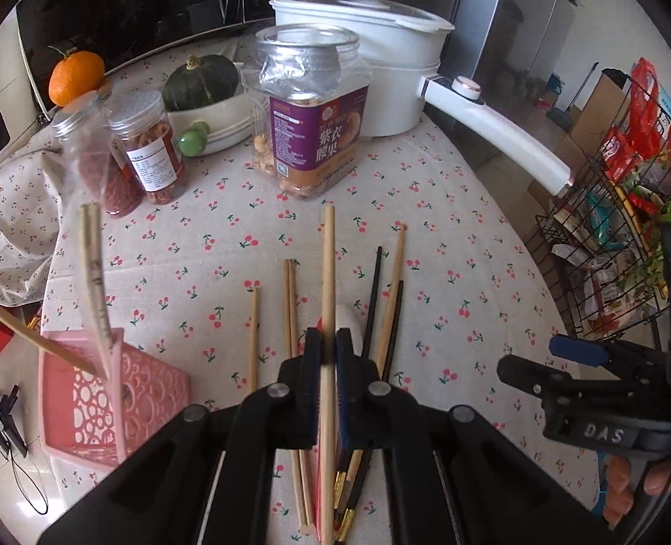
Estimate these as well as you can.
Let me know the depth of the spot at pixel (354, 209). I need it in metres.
Approximately 0.277 metres.
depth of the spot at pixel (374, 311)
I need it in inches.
About 8.9 inches from the camera.
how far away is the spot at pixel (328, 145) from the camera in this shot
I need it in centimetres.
22.9 centimetres from the camera.
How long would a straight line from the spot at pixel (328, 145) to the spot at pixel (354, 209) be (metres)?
About 0.074 metres apart.
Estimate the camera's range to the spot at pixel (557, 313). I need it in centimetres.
The depth is 23.9 centimetres.
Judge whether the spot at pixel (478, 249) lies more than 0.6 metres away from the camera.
No
